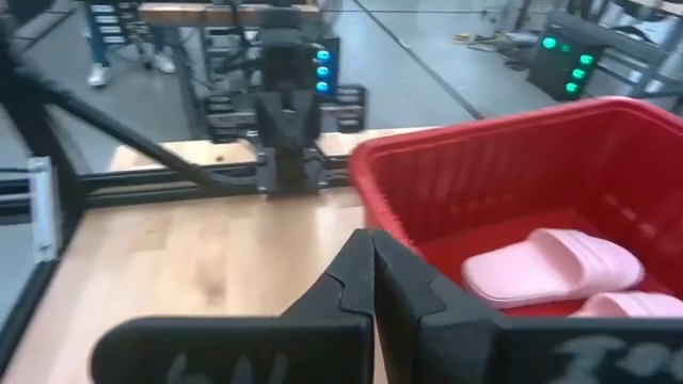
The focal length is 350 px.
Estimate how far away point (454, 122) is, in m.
2.70
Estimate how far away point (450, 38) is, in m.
4.23
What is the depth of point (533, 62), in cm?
321.4
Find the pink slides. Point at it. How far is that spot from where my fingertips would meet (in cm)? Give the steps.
Where the fingertips would meet: at (374, 248), depth ≈ 10.9 cm
Pink slides: at (544, 266), depth ≈ 49.0 cm
Ahead = object depth - fingertip depth = 49.0 - 10.9 = 38.1 cm
Right of the fingertips ≈ 27.9 cm
Down from the fingertips ≈ 9.0 cm
Straight-line distance = sqrt(ahead^2 + right^2 + down^2) = sqrt(38.1^2 + 27.9^2 + 9.0^2) = 48.1 cm
